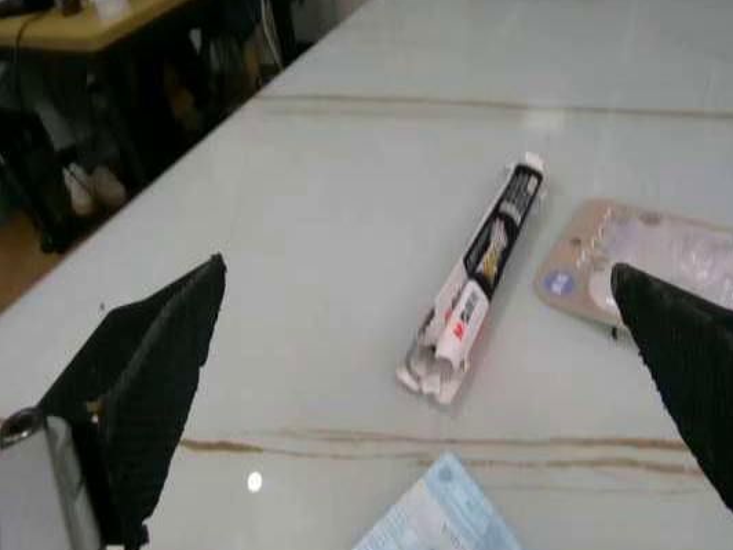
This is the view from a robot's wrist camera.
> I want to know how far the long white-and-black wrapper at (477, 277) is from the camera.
28.4 centimeters
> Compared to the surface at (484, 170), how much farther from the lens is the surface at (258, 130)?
12.9 centimeters
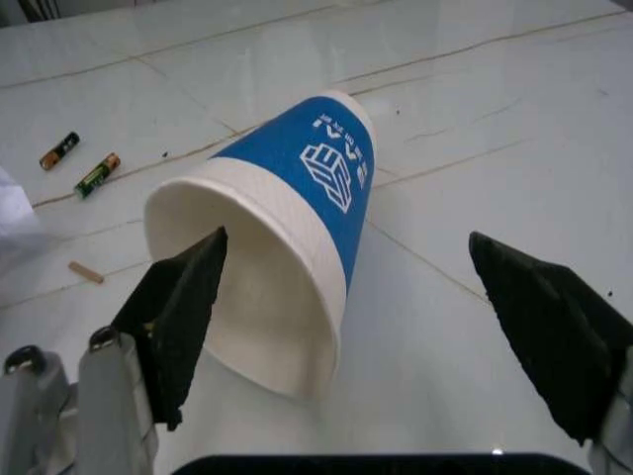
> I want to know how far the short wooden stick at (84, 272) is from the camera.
20.6 centimeters
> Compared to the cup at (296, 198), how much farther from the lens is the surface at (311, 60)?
25.0 centimeters
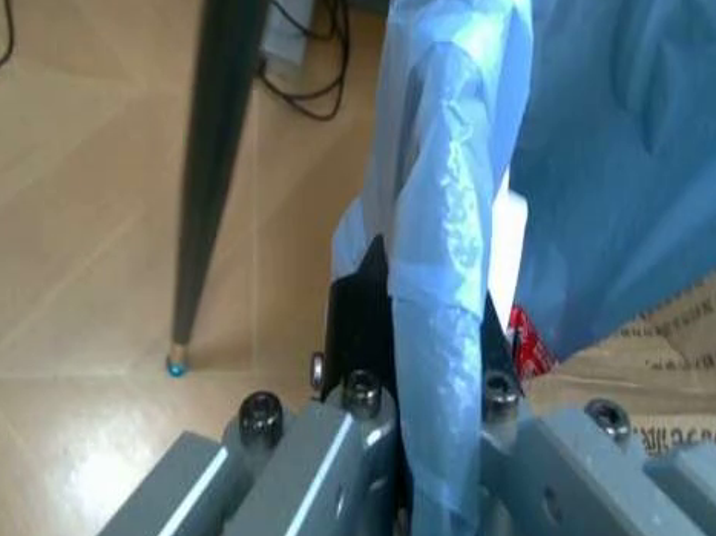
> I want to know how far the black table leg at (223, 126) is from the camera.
38.8 centimeters
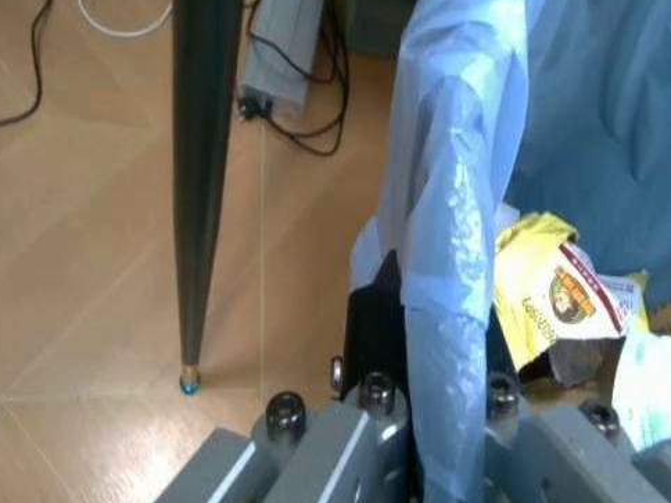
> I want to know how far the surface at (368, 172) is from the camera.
96.3 centimeters
